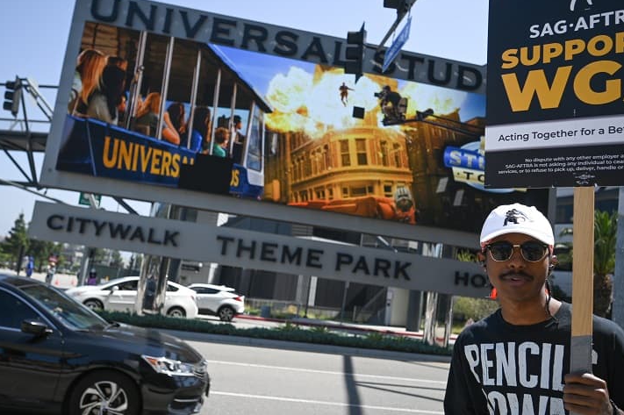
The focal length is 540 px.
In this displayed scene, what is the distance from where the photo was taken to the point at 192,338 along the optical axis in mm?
15836

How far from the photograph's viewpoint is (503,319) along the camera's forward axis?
7.57 feet

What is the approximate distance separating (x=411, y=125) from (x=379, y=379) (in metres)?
11.4

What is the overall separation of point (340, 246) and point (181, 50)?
8.99 meters

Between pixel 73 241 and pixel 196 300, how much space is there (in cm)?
618

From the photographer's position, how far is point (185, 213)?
2398 cm

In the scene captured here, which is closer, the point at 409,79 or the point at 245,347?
the point at 245,347

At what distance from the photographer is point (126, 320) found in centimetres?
1717

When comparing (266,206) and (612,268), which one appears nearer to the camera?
(266,206)

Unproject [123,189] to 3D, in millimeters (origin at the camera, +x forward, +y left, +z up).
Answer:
(18539, 6541, 611)

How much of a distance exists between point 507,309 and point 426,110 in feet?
61.9

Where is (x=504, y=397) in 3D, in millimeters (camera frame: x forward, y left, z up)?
(2180, -775, -767)

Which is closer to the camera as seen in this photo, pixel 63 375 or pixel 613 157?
pixel 613 157

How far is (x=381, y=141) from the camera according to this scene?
778 inches

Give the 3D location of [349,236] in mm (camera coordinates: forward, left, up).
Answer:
(40741, -2854, -2188)

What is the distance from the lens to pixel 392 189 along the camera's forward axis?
19.8m

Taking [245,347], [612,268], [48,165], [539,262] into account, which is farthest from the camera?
[612,268]

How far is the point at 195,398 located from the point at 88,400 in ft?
3.69

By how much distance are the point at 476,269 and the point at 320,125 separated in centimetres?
792

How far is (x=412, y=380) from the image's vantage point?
38.2ft

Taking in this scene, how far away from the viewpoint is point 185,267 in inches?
1528

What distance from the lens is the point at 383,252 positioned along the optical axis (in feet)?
64.5

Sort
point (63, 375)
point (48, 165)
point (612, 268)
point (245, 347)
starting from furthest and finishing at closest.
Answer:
point (612, 268)
point (48, 165)
point (245, 347)
point (63, 375)
